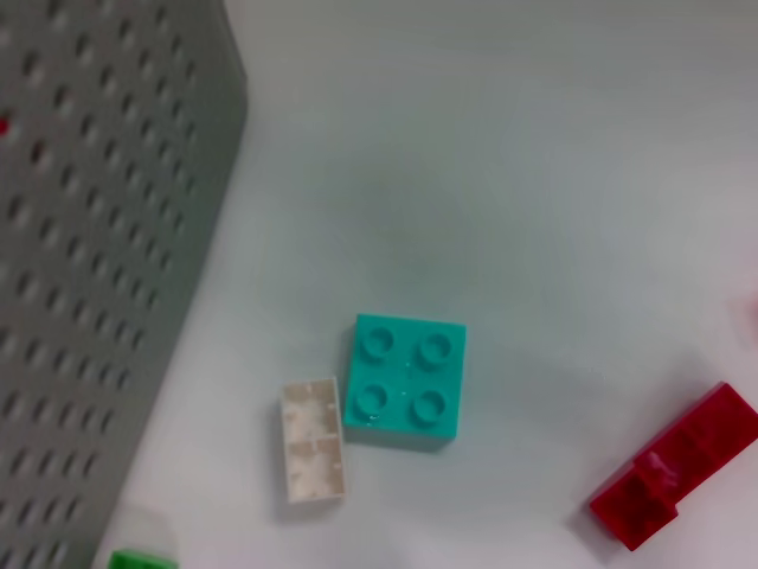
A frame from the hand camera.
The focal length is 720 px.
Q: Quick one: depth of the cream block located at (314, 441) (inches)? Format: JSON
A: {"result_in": 7.7}
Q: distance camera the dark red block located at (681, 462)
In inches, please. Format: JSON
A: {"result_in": 7.4}
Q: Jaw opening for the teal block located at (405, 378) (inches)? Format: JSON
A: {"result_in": 1.2}
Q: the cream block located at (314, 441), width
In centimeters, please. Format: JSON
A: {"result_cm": 1.6}
